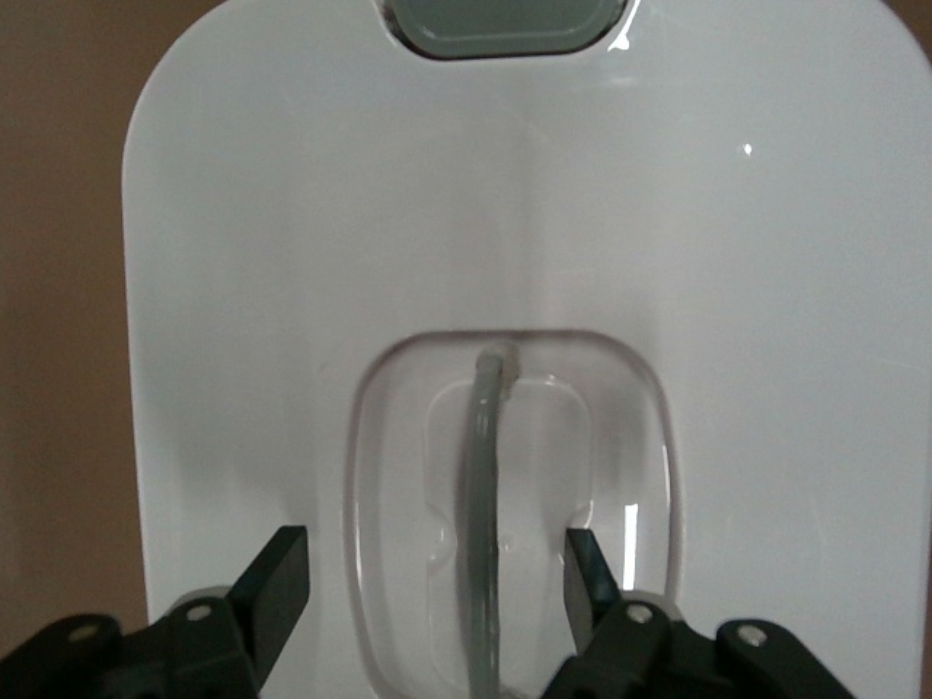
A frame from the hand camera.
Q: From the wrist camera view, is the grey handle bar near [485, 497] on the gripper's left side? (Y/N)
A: N
